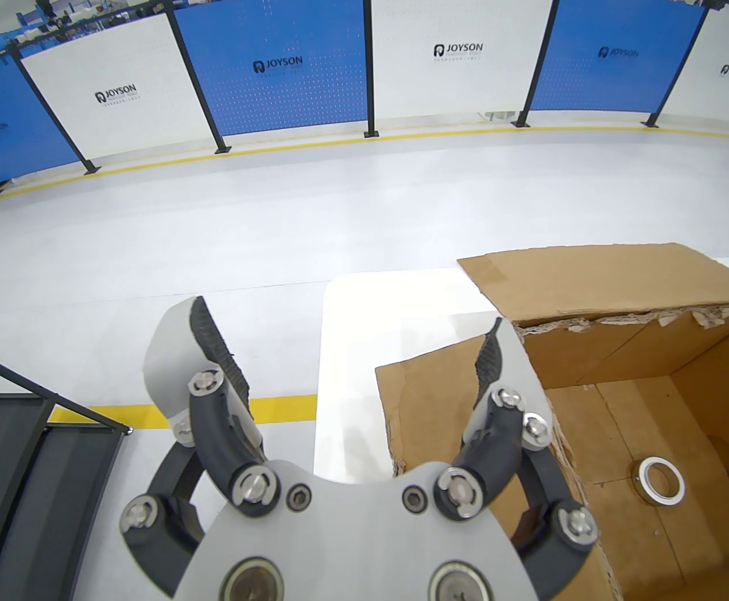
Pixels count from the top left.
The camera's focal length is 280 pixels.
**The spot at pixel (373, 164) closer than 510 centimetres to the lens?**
yes

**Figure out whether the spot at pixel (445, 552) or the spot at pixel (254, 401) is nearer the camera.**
I'd say the spot at pixel (445, 552).

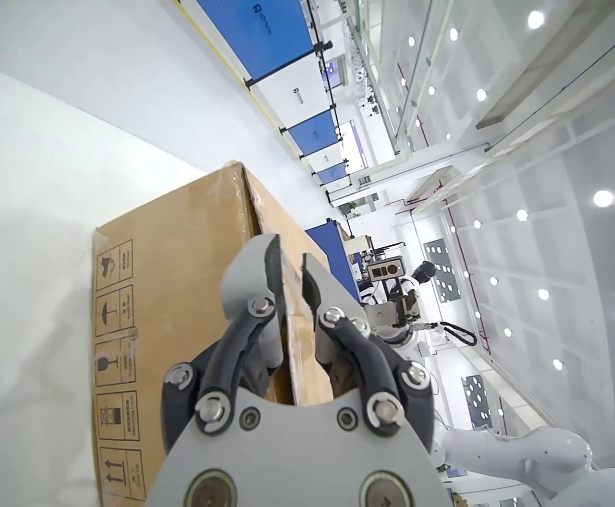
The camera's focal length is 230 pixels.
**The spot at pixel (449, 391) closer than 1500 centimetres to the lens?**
yes

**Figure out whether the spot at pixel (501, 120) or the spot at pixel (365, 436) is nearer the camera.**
I'd say the spot at pixel (365, 436).

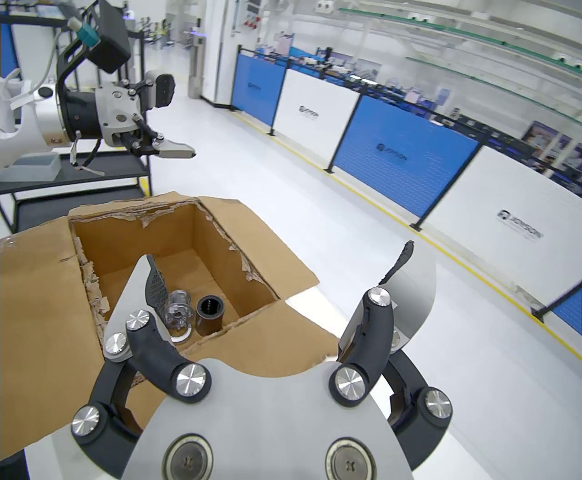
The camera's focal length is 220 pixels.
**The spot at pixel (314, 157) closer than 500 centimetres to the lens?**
yes

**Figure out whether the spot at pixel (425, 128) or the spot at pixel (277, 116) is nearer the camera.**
I'd say the spot at pixel (425, 128).

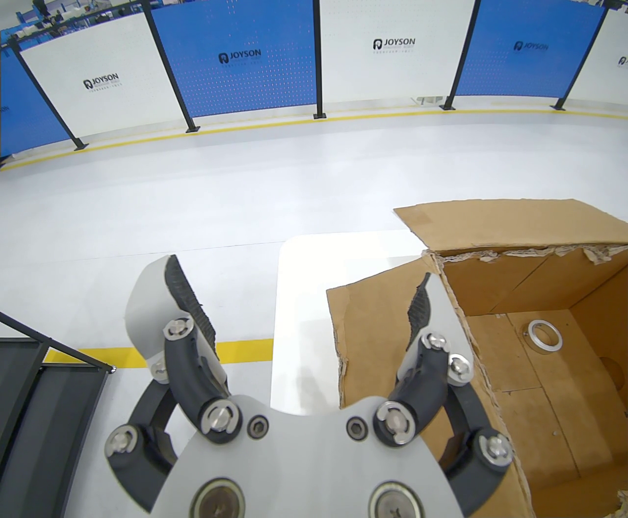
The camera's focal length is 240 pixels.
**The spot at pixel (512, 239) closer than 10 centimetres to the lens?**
no

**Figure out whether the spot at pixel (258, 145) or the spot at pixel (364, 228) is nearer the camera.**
I'd say the spot at pixel (364, 228).

